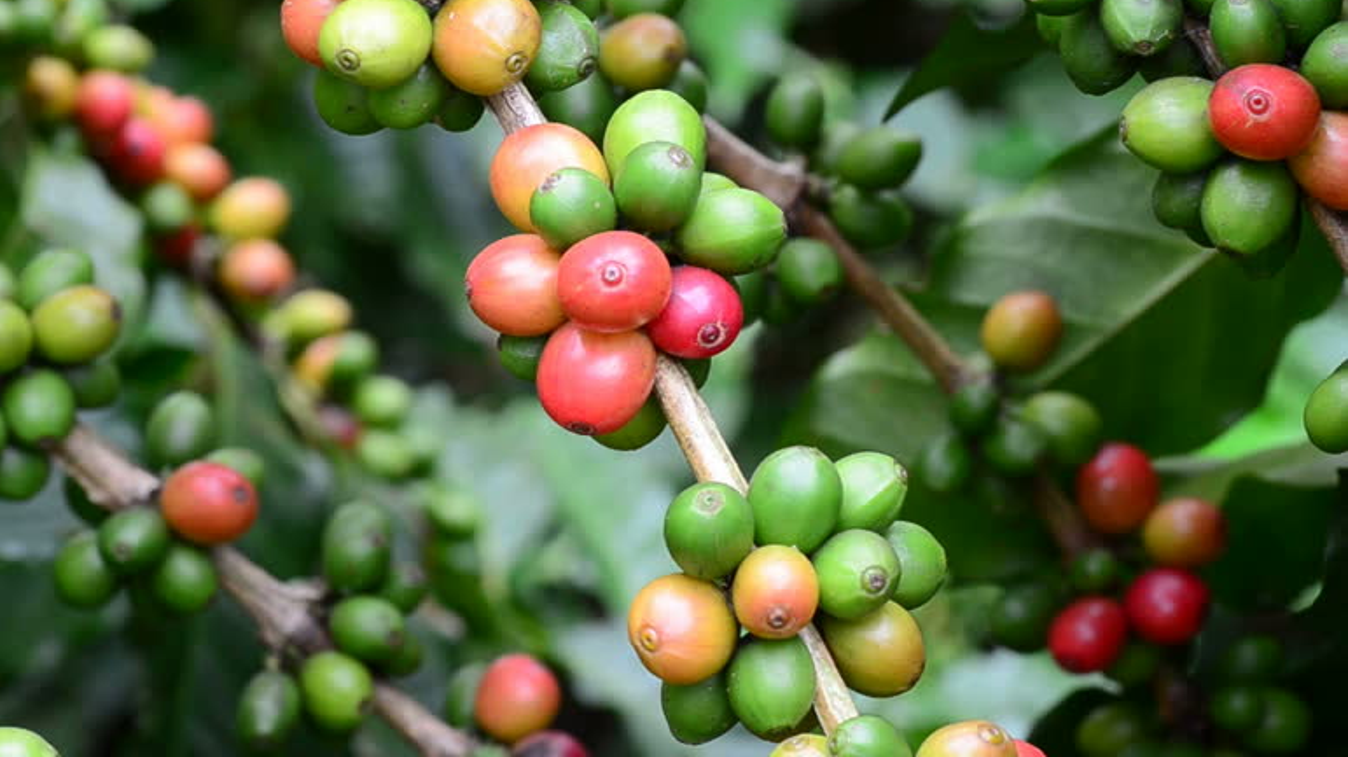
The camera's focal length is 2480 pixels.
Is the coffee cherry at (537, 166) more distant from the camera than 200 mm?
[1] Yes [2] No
1
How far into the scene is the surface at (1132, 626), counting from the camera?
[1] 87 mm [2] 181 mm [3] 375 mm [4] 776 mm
3
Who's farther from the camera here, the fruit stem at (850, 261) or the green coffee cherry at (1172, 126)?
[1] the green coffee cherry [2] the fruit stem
2
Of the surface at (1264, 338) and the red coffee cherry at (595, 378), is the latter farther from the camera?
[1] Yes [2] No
2
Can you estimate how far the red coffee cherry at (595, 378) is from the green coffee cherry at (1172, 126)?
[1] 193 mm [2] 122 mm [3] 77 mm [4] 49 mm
3
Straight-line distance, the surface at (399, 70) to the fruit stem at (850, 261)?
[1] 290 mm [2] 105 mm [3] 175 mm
2
